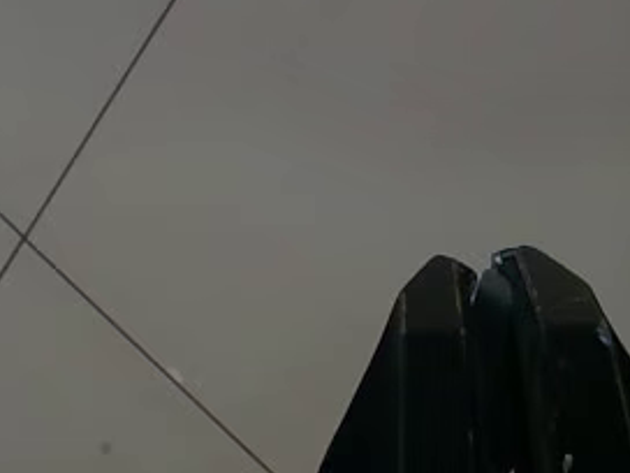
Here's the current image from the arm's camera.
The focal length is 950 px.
Question: Farther one, the point at (239, 393) or the point at (496, 302)?
Answer: The point at (239, 393).

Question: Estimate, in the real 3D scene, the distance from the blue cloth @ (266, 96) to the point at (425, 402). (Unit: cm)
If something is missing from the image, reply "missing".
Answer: missing

Question: Point to the tiled floor, then give the depth in cm. If something is missing from the image, reply "missing".
Answer: (112, 63), 73.3 cm

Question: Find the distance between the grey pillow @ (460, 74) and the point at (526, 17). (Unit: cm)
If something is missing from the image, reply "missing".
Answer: missing

